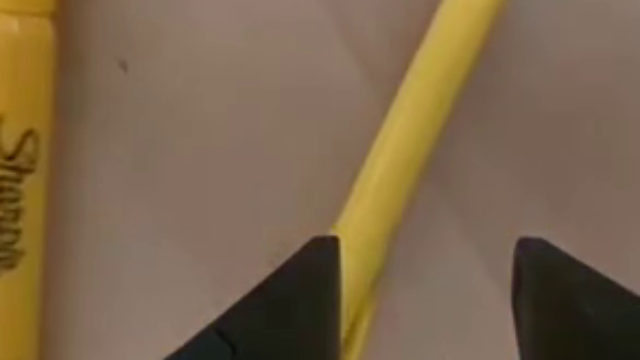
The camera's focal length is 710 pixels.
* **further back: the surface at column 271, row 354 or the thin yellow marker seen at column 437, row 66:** The thin yellow marker seen at column 437, row 66
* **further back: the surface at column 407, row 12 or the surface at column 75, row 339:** The surface at column 75, row 339
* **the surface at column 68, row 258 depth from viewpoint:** 14.2 centimetres
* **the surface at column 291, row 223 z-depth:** 13.6 centimetres
